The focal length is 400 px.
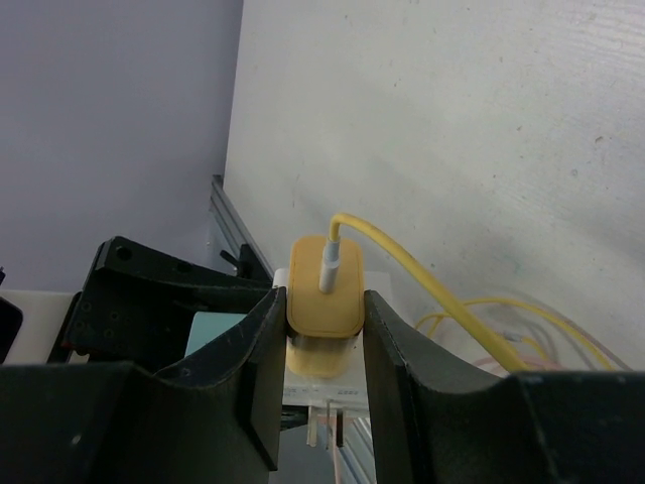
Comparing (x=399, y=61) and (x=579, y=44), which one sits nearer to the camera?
(x=579, y=44)

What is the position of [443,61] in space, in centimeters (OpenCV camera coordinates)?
(7.6, -12.6, 26.4)

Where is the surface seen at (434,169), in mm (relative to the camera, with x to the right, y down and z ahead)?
(74, -55, 280)

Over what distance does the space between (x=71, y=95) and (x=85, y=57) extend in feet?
0.185

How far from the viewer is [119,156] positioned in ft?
2.060

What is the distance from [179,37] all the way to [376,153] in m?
0.420

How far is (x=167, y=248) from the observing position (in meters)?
0.766

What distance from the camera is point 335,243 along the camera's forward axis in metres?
0.129

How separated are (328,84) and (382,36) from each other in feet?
0.284

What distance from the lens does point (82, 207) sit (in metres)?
0.645

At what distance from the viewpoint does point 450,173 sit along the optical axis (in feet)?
0.878

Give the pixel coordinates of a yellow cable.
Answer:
(403,257)

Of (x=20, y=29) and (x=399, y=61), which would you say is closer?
(x=399, y=61)

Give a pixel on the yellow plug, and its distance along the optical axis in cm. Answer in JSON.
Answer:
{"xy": [325, 287], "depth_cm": 13.5}

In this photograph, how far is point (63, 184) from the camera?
0.613 metres

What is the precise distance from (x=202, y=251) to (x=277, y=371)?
753 mm

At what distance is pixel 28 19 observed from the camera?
487mm

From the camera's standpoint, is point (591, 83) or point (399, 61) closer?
point (591, 83)

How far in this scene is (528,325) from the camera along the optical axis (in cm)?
22.9
